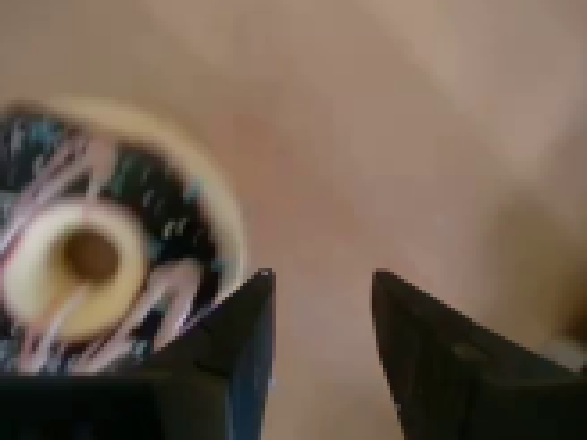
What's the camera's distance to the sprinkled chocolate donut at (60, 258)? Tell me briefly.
I'd say 0.101 m.
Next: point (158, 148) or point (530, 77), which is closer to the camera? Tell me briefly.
Point (158, 148) is closest.
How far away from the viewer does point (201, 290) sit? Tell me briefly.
Estimated at 0.102 m.
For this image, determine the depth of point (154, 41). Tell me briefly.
Somewhere near 0.119 m.
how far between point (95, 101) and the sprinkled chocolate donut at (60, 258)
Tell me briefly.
Estimated: 0.048 m.
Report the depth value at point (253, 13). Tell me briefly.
It's 0.121 m away.
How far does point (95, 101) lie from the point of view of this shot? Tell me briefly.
I'd say 0.120 m.
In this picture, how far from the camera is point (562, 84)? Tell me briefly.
About 0.135 m.
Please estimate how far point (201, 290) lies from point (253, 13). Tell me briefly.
Roughly 0.082 m.
